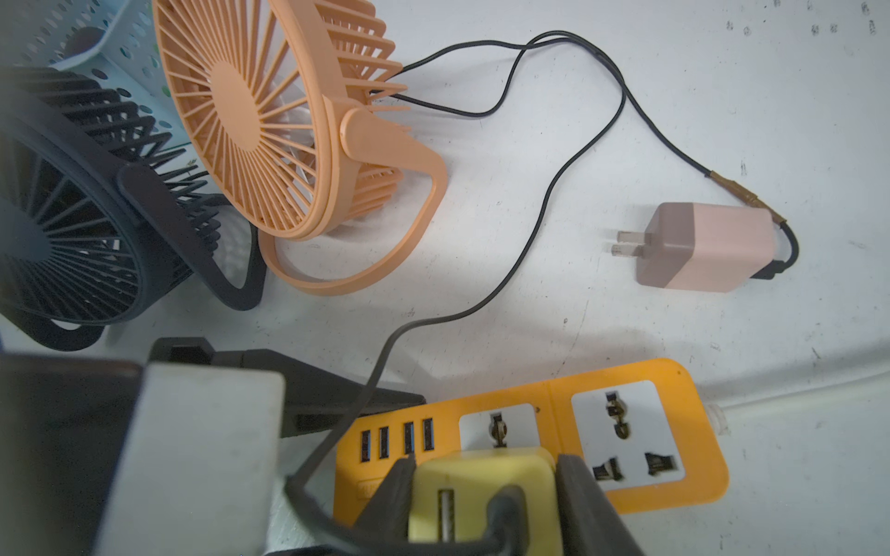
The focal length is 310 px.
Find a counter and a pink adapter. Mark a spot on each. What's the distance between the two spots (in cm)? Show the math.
Counter: pixel (530, 308), depth ≈ 18.0 cm
Pink adapter: pixel (712, 247), depth ≈ 14.3 cm
Offset in the image plane ≈ 8.0 cm
Depth offset = 18.0 − 14.3 = 3.7 cm
Total distance = √(offset in the image plane² + depth offset²) = √(8.0² + 3.7²) = 8.8 cm
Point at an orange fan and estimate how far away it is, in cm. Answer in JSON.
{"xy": [255, 120], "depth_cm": 15.3}
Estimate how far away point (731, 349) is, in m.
0.153
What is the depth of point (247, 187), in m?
0.178
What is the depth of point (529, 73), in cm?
24.8
